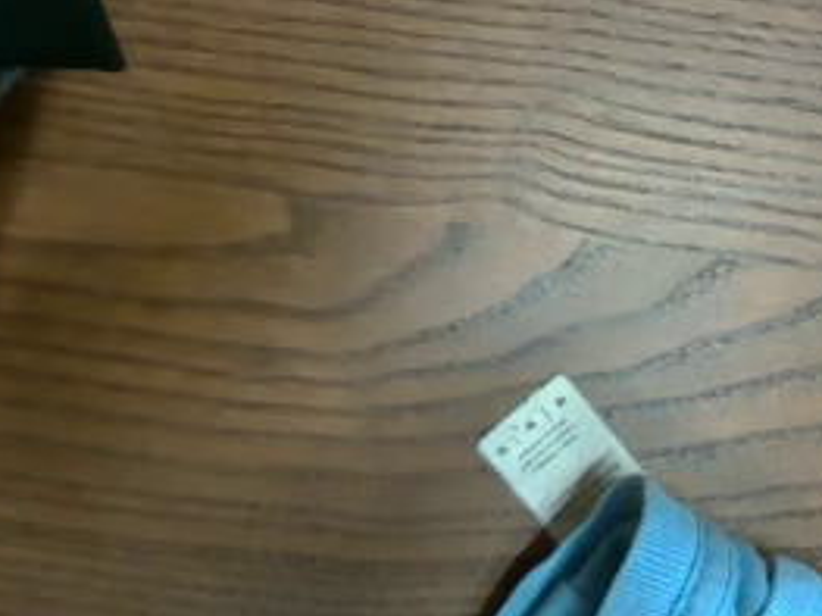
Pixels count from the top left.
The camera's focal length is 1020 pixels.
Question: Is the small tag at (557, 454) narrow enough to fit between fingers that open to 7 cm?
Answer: Yep

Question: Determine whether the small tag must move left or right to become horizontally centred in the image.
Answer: Left

